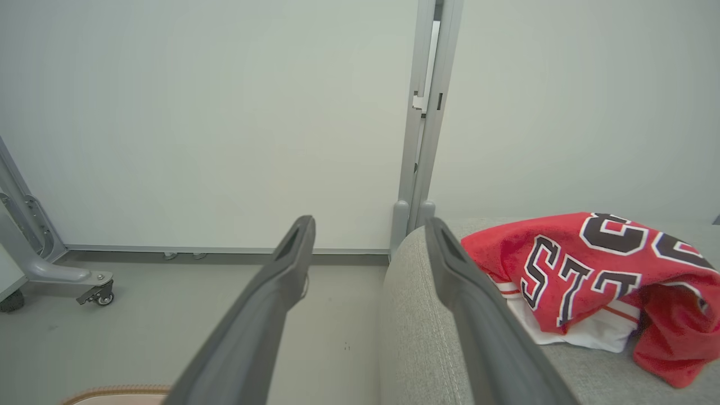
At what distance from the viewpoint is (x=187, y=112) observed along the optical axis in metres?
0.589

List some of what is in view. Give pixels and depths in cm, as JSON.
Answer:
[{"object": "jersey", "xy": [585, 264], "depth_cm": 22.0}]

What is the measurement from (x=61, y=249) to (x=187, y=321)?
472 millimetres

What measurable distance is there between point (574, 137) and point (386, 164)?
0.449 metres

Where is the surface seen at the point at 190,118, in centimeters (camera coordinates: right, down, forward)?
(-36.9, -18.3, 59.5)

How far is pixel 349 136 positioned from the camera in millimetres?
626

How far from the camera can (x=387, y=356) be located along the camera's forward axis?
0.358 m

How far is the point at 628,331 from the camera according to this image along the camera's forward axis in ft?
0.714

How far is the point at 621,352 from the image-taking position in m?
0.221

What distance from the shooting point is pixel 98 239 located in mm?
740

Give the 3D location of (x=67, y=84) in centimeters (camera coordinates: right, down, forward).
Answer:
(-61.9, -25.0, 54.8)

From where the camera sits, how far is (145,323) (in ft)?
2.079

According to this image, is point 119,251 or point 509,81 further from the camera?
point 119,251

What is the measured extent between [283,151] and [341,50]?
0.820ft

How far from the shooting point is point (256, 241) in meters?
0.759

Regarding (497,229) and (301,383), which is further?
(301,383)

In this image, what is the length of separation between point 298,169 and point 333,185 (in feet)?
0.299

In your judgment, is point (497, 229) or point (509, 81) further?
point (509, 81)
